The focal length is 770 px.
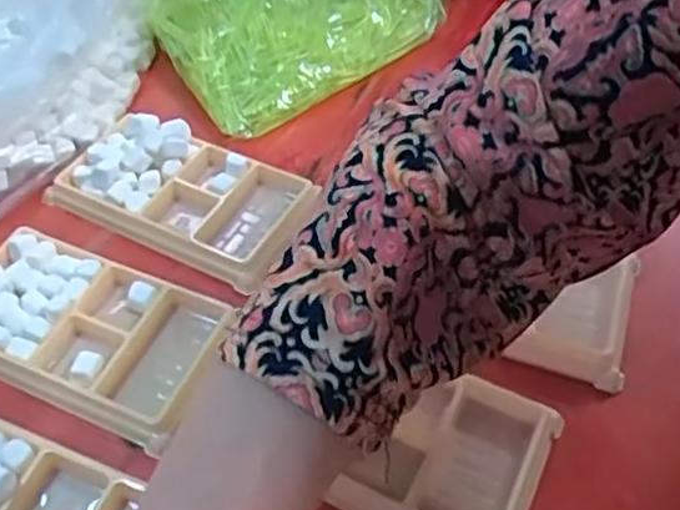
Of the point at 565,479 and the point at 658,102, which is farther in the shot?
the point at 565,479

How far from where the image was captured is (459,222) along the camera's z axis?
0.243m

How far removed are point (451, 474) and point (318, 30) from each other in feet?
0.936

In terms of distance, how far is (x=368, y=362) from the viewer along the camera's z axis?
0.738ft

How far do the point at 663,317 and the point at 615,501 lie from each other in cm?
10.0

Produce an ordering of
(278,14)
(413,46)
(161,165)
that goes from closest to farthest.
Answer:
(161,165) → (278,14) → (413,46)

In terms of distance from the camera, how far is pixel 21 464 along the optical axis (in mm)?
303

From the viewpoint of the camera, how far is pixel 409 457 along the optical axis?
320 mm

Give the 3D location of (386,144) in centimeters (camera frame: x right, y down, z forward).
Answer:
(1.4, -3.5, 24.4)

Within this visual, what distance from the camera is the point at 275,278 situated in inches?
9.08

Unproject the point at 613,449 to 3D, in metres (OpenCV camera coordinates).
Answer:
(0.110, 0.079, 0.326)

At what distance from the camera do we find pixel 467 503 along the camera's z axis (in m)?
0.312

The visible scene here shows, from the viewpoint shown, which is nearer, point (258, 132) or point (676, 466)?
point (676, 466)

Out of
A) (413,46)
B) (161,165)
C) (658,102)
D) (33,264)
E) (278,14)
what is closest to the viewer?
(658,102)

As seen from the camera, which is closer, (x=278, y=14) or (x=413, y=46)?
(x=278, y=14)

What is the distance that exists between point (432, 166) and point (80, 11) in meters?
0.316

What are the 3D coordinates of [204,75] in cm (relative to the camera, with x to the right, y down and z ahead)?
(-8.2, -10.8, 45.5)

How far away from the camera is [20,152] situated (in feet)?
1.334

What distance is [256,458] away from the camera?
20.4 centimetres

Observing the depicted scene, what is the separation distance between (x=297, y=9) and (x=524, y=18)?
27.2 cm

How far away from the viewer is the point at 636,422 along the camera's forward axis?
33.5cm

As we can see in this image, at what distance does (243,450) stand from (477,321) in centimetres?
11.6

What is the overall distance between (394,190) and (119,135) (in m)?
0.247
